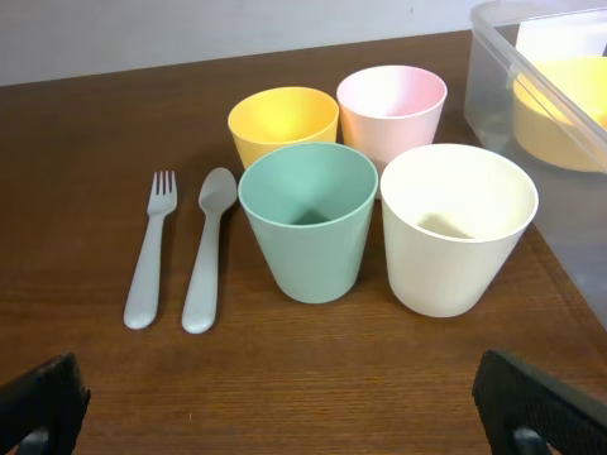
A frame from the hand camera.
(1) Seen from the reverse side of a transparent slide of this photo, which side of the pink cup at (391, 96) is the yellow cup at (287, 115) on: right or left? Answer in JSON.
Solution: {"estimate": "right"}
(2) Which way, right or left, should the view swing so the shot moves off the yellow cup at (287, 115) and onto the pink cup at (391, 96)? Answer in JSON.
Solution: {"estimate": "right"}
